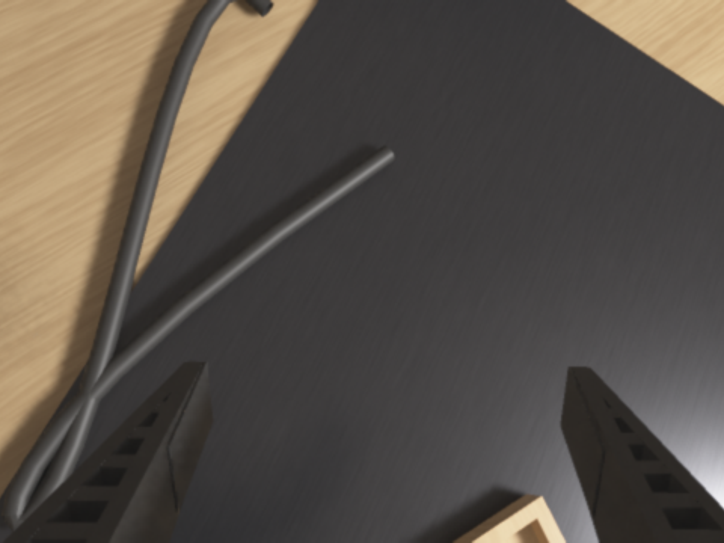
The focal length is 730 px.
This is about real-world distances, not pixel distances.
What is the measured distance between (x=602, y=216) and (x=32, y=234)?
0.709 ft

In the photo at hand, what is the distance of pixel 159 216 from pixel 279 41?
0.08m

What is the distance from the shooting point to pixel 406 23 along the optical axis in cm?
29.6

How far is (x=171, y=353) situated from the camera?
24.6 cm

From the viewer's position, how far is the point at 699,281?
0.995 feet

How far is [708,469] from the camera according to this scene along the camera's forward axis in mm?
285

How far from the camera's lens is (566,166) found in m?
0.30

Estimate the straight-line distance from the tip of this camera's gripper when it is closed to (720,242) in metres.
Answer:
0.22

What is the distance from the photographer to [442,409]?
264 mm

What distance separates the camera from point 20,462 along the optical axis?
0.754 feet

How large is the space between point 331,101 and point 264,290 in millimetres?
79

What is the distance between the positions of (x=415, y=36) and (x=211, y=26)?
8.1 centimetres

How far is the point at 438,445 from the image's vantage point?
261mm

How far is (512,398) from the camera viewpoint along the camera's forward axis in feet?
0.89

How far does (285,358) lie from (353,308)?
0.03m

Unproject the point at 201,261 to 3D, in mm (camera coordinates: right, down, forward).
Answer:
(-56, -3, 255)

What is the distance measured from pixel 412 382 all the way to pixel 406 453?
0.03 metres

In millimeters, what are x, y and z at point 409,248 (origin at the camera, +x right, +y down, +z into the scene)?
(18, -9, 275)

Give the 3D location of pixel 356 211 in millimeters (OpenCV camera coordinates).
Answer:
(-2, -22, 273)
